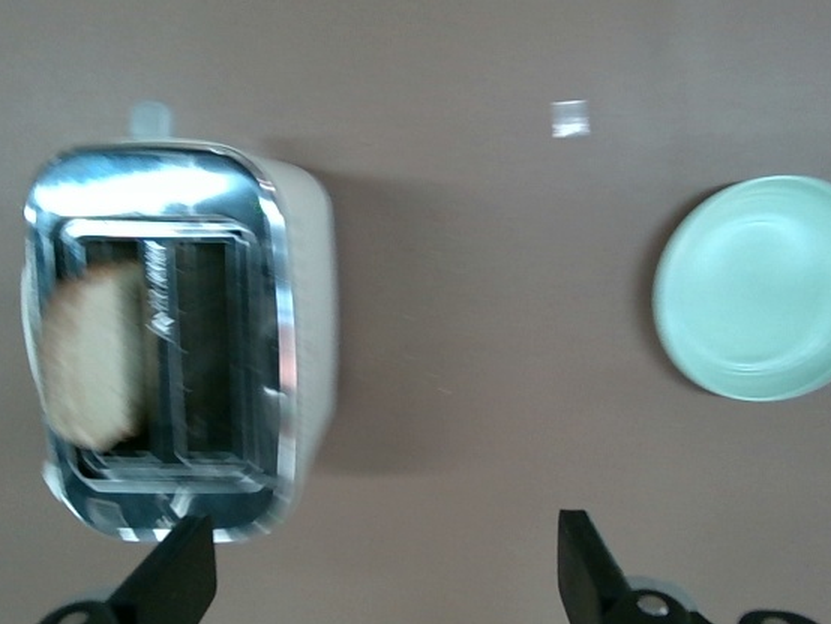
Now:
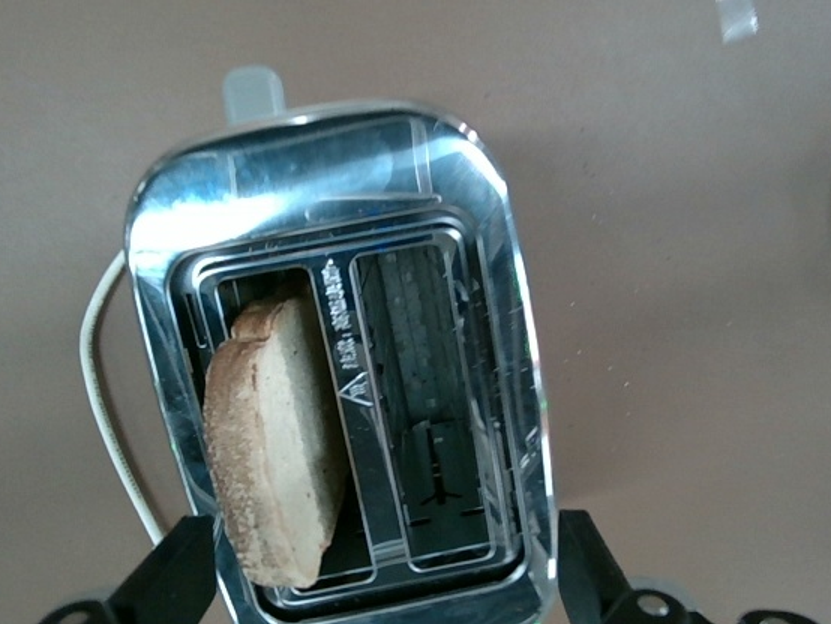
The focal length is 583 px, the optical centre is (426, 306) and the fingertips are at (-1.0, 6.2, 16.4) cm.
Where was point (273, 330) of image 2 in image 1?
[107, 277]
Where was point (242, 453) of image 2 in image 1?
[56, 345]
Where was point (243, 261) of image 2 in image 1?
[100, 229]
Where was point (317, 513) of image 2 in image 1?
[121, 406]
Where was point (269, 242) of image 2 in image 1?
[118, 219]
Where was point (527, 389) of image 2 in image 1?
[271, 349]
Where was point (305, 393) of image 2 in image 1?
[133, 326]
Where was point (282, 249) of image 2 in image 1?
[126, 226]
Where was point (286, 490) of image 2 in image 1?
[90, 379]
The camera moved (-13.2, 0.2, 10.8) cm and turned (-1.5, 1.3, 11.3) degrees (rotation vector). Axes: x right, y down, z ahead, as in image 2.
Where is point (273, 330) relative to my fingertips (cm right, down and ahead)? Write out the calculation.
Same point in image 1: (107, 277)
Lens distortion: small
Without the rotation = (107, 277) rotated by (1.5, -1.3, -11.3) degrees = (89, 327)
Disparity in x = 89 - 273 = -184 px
Pixels from centre = 89 - 426 = -337 px
Depth = (focal length * move right - pixels from centre * move ahead) / disparity = (583 * (-13.2) - (-337) * 10.8) / (-184) = (-7695.6 - (-3639.6)) / (-184) = -4056 / (-184) = 22.0 cm
Right of the camera = (x - centre x) * depth / focal length = (273 - 426) * 22.0 / 583 = -5.8 cm
Down from the camera = (y - centre y) * depth / focal length = (330 - 306) * 22.0 / 583 = 0.9 cm
From the fingertips = (right, down, depth) - fingertips = (-5.8, 0.9, 22.0) - (-1.0, 6.2, 16.4) = (-4.8, -5.3, 5.6) cm
Between the fingers? no
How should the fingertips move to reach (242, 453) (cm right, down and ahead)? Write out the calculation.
Same point in image 1: (56, 345)
Lens distortion: small
Without the rotation = (56, 345) rotated by (1.5, -1.3, -11.3) degrees = (52, 404)
Disparity in x = 52 - 242 = -190 px
Pixels from centre = 52 - 426 = -374 px
Depth = (focal length * move right - pixels from centre * move ahead) / disparity = (583 * (-13.2) - (-374) * 10.8) / (-190) = (-7695.6 - (-4039.2)) / (-190) = -3656.4 / (-190) = 19.2 cm
Right of the camera = (x - centre x) * depth / focal length = (242 - 426) * 19.2 / 583 = -6.1 cm
Down from the camera = (y - centre y) * depth / focal length = (453 - 306) * 19.2 / 583 = 4.8 cm
From the fingertips = (right, down, depth) - fingertips = (-6.1, 4.8, 19.2) - (-1.0, 6.2, 16.4) = (-5.1, -1.4, 2.8) cm
Between the fingers? no
